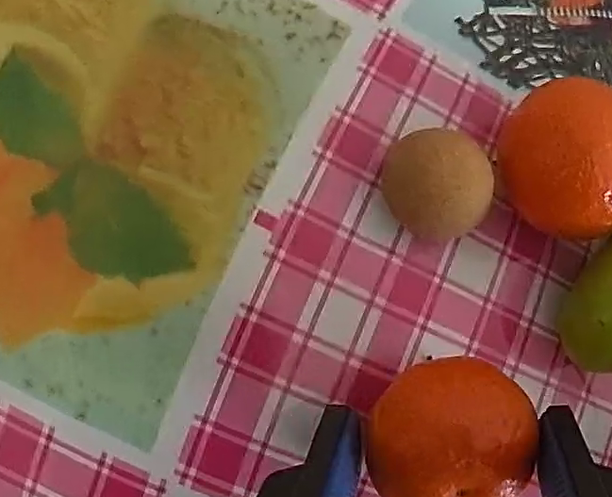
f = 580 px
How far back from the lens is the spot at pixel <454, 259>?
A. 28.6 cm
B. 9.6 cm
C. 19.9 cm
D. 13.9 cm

D.

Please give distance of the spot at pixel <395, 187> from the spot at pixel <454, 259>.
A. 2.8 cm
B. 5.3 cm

A.

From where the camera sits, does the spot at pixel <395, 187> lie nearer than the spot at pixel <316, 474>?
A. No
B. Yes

A.

